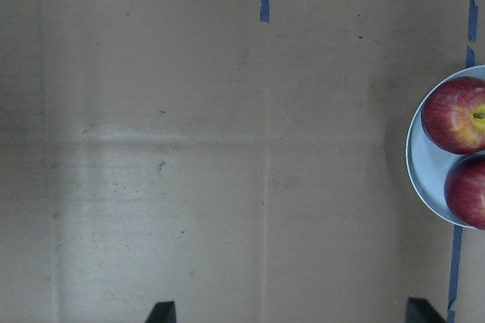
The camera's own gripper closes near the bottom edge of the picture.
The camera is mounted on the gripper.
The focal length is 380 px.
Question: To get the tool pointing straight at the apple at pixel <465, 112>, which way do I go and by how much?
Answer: Jog 18.3 cm to the right and 9.3 cm up.

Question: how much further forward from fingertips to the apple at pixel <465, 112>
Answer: The apple at pixel <465, 112>: 21.3 cm.

